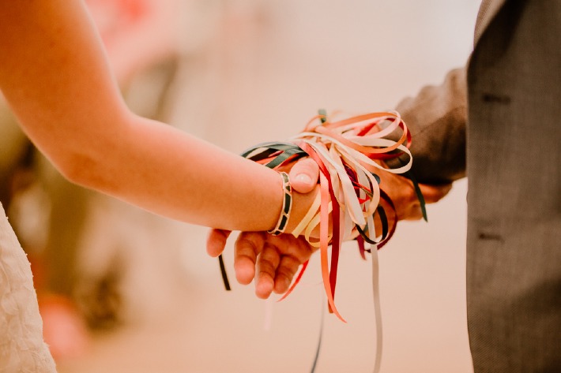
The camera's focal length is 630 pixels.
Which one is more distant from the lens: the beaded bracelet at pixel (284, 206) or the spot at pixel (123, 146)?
beaded bracelet at pixel (284, 206)
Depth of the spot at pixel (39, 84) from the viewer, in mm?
470
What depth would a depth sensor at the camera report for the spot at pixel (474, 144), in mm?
574
